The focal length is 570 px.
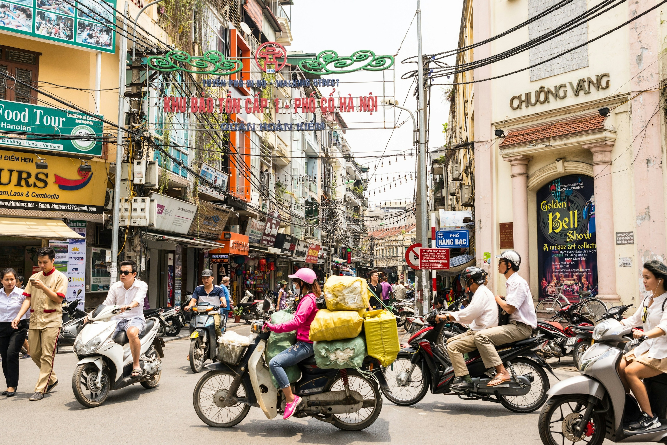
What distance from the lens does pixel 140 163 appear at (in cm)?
1603

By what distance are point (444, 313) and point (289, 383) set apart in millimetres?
2189

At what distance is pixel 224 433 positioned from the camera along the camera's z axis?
18.7 ft

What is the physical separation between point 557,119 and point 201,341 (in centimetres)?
1109

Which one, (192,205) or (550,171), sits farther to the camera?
(192,205)

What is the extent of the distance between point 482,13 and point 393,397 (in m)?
14.0

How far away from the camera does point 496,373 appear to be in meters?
6.60

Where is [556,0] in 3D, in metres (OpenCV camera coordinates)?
(6.22, -6.20, 15.81)

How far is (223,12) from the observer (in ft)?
81.4

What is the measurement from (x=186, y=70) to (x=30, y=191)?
5247 mm

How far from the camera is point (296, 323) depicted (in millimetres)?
5586

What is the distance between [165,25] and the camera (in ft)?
63.9

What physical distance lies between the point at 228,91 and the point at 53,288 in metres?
12.7

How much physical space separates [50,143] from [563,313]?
1326 cm

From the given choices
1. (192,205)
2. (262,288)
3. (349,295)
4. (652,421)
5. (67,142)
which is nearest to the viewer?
(652,421)

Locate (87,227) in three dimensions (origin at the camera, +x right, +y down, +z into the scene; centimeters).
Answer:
(-710, 16, 1639)

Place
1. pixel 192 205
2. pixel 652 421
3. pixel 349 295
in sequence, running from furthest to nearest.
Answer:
pixel 192 205
pixel 349 295
pixel 652 421

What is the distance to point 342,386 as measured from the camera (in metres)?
5.72

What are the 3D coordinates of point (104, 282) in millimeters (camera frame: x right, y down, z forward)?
(-6742, 1767, 16703)

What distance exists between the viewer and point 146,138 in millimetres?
15727

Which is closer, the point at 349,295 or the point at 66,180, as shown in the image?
the point at 349,295

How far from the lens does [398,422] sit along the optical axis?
6191 mm

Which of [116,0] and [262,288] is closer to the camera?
[116,0]
